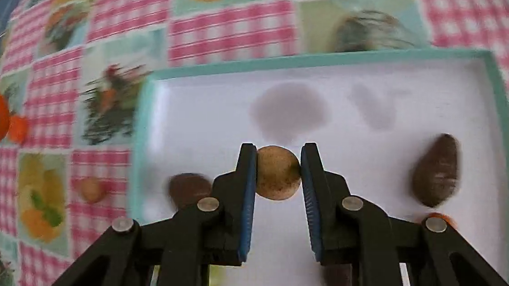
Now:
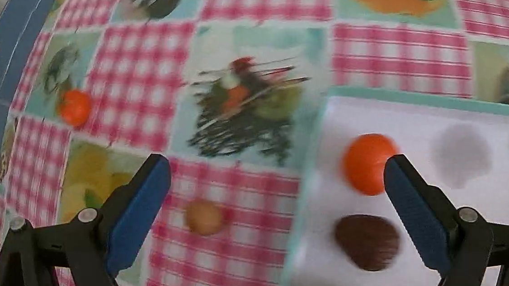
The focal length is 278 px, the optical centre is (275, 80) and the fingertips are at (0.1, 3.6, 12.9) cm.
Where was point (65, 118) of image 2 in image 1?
[13, 140]
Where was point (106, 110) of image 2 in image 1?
[36, 127]
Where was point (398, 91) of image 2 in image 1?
[215, 66]
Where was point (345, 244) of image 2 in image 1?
[175, 199]
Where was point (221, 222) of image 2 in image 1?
[99, 190]
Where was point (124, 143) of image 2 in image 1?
[48, 148]
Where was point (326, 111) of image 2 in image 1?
[155, 94]
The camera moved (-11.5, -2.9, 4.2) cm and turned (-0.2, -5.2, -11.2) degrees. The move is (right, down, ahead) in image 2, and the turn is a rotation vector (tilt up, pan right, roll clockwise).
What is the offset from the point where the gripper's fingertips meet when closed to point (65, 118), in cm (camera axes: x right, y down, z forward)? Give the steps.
Match in image 1: (13, 140)
Lens distortion: too large to triangulate
Depth by eye ≈ 20.6 cm
Right of the camera ≈ -19.9 cm
Down from the camera ≈ 3.5 cm
From the fingertips = (right, down, depth) − fingertips = (-19.9, 3.5, 20.6) − (0.1, 3.6, 12.9) = (-20.0, -0.1, 7.7) cm
Between the fingers? no
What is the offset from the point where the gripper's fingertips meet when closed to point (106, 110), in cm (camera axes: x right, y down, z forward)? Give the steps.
Match in image 1: (36, 127)
Lens distortion: too large to triangulate
Depth by eye ≈ 22.9 cm
Right of the camera ≈ -16.2 cm
Down from the camera ≈ 2.8 cm
From the fingertips = (right, down, depth) − fingertips = (-16.2, 2.8, 22.9) − (0.1, 3.6, 12.9) = (-16.3, -0.8, 10.0) cm
Between the fingers? no
